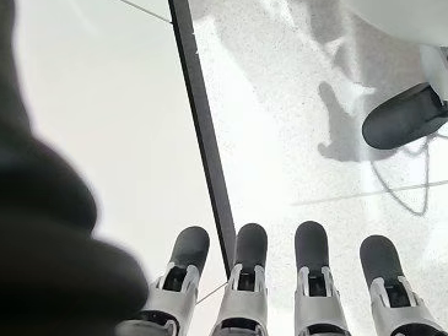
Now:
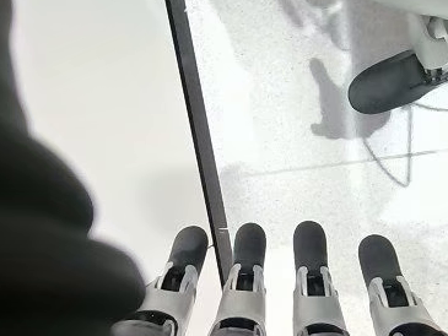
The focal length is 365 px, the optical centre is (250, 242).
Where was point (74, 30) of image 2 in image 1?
[87, 74]
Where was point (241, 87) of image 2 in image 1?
[252, 123]
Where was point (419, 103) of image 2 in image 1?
[435, 134]
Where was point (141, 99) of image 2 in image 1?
[153, 138]
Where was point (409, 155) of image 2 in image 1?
[427, 185]
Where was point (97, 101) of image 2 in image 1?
[109, 141]
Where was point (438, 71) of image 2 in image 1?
out of view
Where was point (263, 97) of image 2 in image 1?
[274, 132]
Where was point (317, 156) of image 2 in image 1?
[331, 188]
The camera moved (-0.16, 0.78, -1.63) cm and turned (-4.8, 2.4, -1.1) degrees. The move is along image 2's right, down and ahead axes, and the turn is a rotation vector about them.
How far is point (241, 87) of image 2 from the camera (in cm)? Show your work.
In image 1: (252, 123)
Lens distortion: small
Without the rotation = (252, 123) rotated by (4.8, -2.4, 1.1) degrees = (239, 88)
Parallax in x = 239 − 241 = -2 px, too small to triangulate
Depth ≈ 57.8 cm
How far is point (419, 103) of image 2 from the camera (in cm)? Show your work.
In image 1: (435, 134)
Lens distortion: small
Without the rotation = (435, 134) rotated by (4.8, -2.4, 1.1) degrees = (423, 106)
Parallax in x = 423 − 419 = 4 px, too small to triangulate
Depth ≈ 52.0 cm
